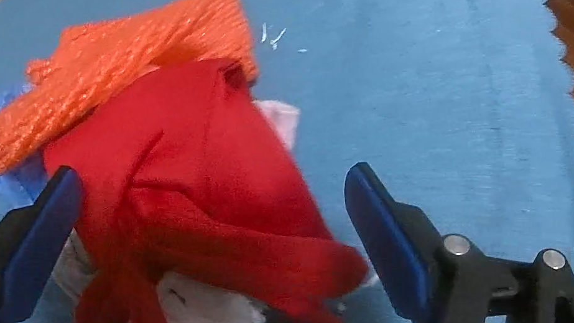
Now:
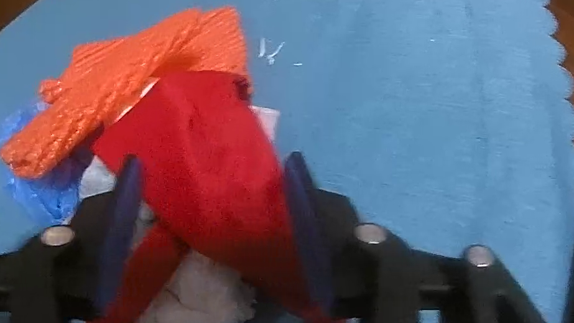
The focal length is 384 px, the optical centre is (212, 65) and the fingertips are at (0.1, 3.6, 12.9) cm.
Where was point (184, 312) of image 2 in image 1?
[190, 318]
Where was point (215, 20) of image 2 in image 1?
[216, 2]
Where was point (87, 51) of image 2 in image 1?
[80, 31]
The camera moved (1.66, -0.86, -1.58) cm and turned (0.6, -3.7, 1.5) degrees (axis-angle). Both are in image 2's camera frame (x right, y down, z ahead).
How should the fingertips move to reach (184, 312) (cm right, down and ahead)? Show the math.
Match in image 1: (190, 318)
Lens distortion: too large to triangulate
Estimated depth ≈ 12.8 cm
Right of the camera ≈ -1.1 cm
Down from the camera ≈ 9.7 cm
Offset = (right, down, depth) − fingertips = (-1.1, 9.7, 12.8) − (0.1, 3.6, 12.9) = (-1.2, 6.1, -0.1) cm
Between the fingers? no
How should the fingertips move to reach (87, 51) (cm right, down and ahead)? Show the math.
Match in image 1: (80, 31)
Lens distortion: too large to triangulate
Estimated depth ≈ 30.7 cm
Right of the camera ≈ -10.4 cm
Down from the camera ≈ -1.2 cm
Offset = (right, down, depth) − fingertips = (-10.4, -1.2, 30.7) − (0.1, 3.6, 12.9) = (-10.5, -4.8, 17.8) cm
Between the fingers? no
